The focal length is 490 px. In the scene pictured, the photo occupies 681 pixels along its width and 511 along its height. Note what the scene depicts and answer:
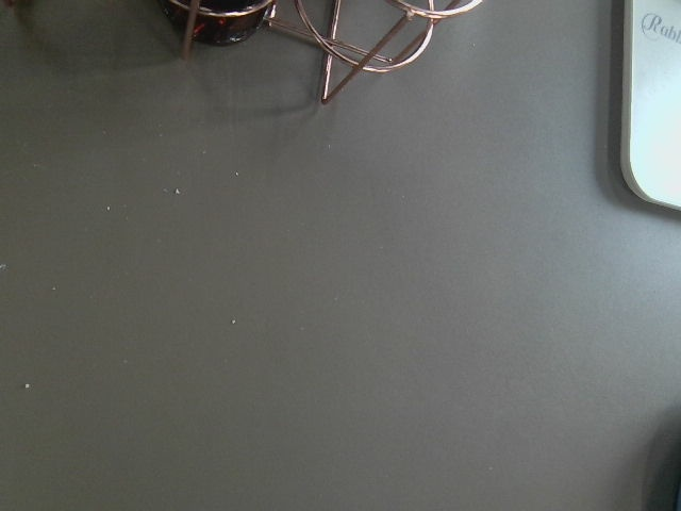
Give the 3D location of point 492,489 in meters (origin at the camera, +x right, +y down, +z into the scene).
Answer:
(0.109, 0.166, 0.356)

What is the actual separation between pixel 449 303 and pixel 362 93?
15.9cm

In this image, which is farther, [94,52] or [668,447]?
[668,447]

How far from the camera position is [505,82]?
0.388m

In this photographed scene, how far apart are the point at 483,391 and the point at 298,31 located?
27.9cm

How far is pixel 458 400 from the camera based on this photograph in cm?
35.0

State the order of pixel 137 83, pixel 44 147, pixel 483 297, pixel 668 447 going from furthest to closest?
pixel 668 447 > pixel 483 297 > pixel 137 83 > pixel 44 147

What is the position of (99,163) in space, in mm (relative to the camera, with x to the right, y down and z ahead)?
(-133, -52, 273)

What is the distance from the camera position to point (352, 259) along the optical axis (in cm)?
32.7

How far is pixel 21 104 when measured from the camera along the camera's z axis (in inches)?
10.25

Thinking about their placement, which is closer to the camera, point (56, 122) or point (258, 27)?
point (56, 122)

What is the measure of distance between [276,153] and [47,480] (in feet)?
0.719

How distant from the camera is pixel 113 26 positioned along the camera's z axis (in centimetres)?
28.1

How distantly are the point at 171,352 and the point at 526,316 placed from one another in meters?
0.257

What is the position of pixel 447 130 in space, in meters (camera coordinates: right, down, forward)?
(0.078, -0.094, 0.364)

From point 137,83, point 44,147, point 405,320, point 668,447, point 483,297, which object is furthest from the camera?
point 668,447

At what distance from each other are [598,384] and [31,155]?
1.407ft

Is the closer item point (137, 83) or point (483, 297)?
point (137, 83)

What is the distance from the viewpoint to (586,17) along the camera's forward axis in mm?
429

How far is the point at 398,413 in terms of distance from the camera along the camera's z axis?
33.2 centimetres

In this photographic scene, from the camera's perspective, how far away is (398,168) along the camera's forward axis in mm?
346

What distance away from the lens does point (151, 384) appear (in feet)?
0.902

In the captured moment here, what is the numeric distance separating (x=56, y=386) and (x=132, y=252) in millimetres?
79
